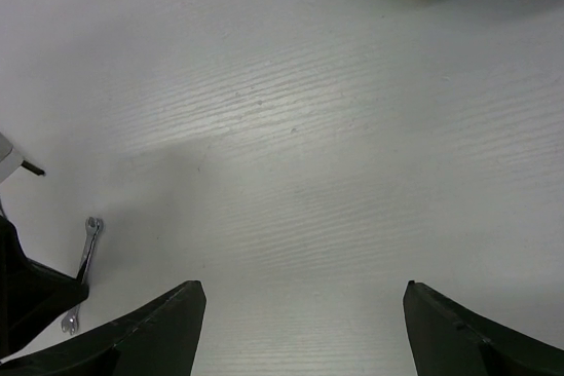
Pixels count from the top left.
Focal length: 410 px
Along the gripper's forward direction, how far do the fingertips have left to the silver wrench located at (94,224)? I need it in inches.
5 inches.
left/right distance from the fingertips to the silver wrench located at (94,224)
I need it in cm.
Left 16 centimetres.
